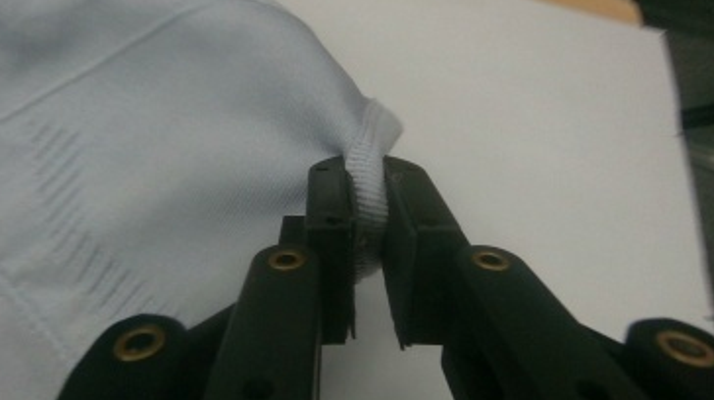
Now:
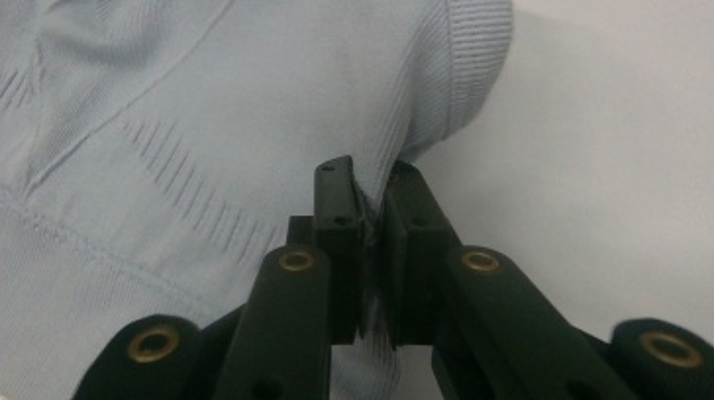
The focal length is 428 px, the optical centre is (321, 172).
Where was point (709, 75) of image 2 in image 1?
[504, 223]
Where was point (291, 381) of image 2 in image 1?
on the gripper
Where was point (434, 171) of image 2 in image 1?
hidden
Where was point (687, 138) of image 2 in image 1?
hidden
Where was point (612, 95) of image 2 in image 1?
hidden
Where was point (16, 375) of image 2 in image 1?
out of view
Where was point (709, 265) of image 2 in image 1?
hidden
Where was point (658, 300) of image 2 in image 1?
out of view
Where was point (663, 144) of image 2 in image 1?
hidden
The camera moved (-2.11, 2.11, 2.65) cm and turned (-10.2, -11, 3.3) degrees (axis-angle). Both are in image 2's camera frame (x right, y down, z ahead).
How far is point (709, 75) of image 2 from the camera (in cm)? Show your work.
Match in image 1: (504, 223)
Lens distortion: small
Corrected for the turn = (504, 223) rotated by (10.2, 11, -3.3) degrees = (611, 133)
Disparity in x = 611 - 709 = -98 px
Pixels from centre = 611 - 321 = 290 px
Depth = (focal length × move right - pixels from centre × move ahead) / disparity = (428 × (-2.11) - 290 × 2.65) / (-98) = (-903.08 - 768.5) / (-98) = -1671.58 / (-98) = 17.1 cm
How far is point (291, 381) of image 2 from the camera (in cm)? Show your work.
Match in image 1: it moves with the camera, so can't triangulate
Depth by eye ≈ 5.2 cm
